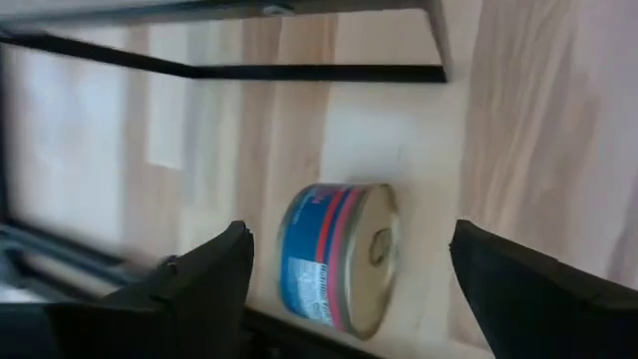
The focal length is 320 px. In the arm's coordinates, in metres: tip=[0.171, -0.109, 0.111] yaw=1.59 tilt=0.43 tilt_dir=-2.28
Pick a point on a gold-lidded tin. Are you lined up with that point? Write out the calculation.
Gold-lidded tin: pixel (337, 229)
Going straight down, the gripper lands at: (390, 203)
Error right in the image ≈ -0.022 m
Error up in the image ≈ -0.010 m
Image right, in the arm's axes = (cos(yaw), sin(yaw)) = (cos(1.59), sin(1.59)) = (-0.019, 1.000)
Image up, in the arm's axes = (-sin(yaw), cos(yaw)) = (-1.000, -0.019)
Move = error right × image right + error up × image up = -0.022 × (-0.019, 1.000) + (-0.010) × (-1.000, -0.019) = (0.010, -0.022) m
Target = tip + move = (0.171, -0.109) + (0.010, -0.022) = (0.181, -0.131) m
Distance to move = √(0.010² + (-0.022)²) = 0.024 m
Lined up (within 0.02 m)? 0.024 ≥ 0.02, so no
